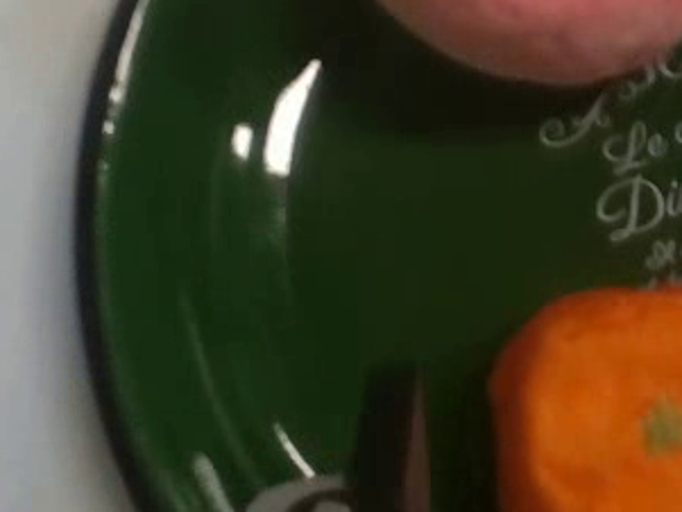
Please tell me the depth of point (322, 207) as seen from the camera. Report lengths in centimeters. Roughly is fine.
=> 28
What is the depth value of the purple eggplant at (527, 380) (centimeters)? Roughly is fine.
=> Not found.
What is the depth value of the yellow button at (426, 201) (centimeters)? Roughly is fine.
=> Not visible.
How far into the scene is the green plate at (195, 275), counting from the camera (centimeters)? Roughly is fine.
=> 27
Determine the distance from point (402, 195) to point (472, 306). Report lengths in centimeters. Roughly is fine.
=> 3
